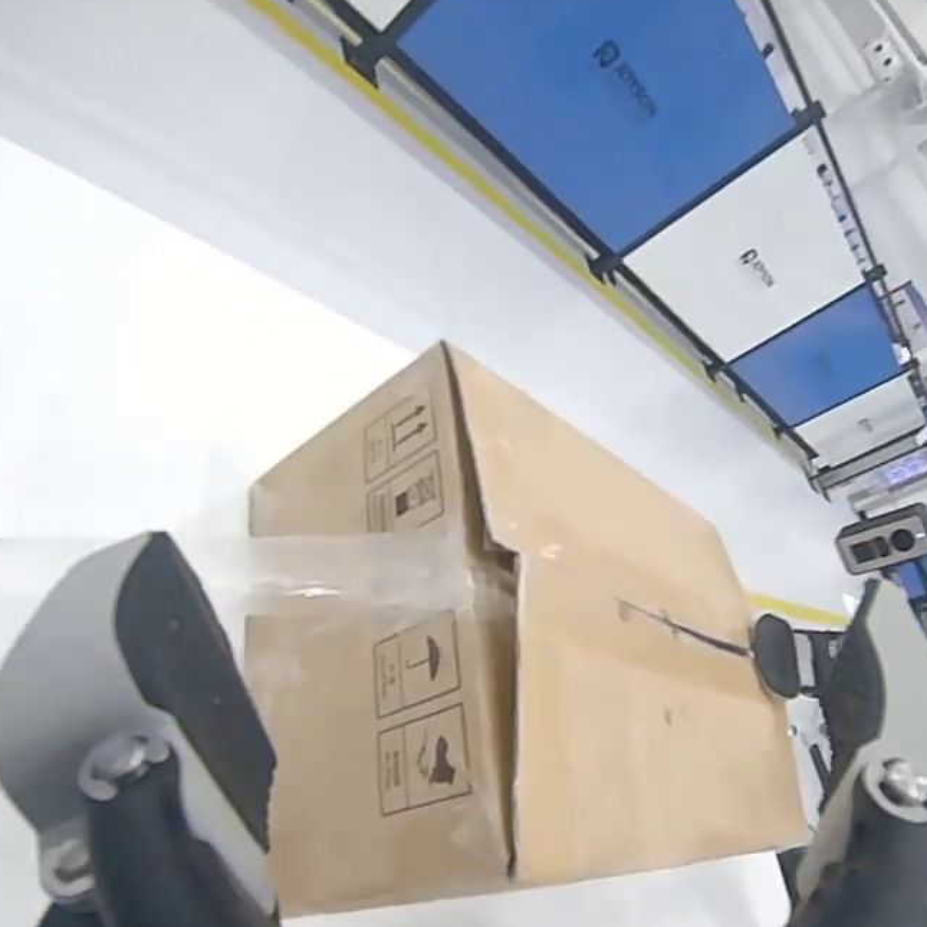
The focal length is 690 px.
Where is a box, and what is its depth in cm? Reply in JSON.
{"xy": [512, 683], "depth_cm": 26.6}
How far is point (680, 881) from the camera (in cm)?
62.7
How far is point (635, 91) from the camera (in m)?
2.557
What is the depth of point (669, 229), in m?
3.268
